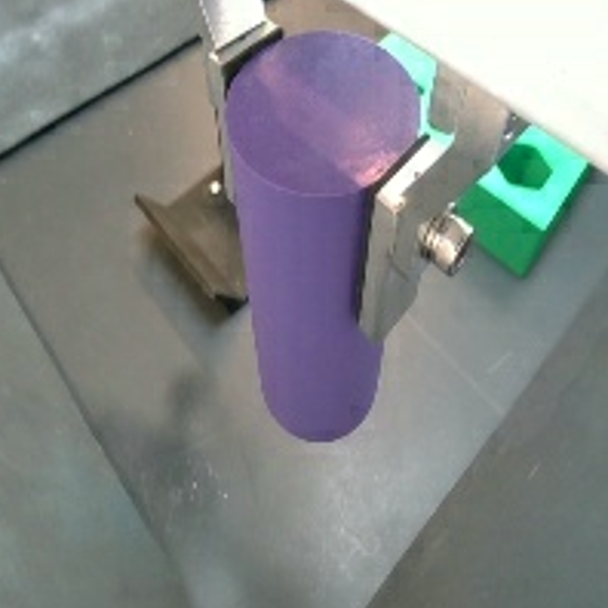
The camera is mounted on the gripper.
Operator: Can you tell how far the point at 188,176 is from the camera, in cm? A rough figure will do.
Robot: 50
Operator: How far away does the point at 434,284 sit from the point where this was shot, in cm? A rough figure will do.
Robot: 44
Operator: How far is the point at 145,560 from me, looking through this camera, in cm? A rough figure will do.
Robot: 31
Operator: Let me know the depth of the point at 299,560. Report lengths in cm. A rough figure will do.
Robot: 33
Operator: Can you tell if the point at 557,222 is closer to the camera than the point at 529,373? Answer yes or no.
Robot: No.
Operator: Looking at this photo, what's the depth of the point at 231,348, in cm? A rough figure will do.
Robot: 41
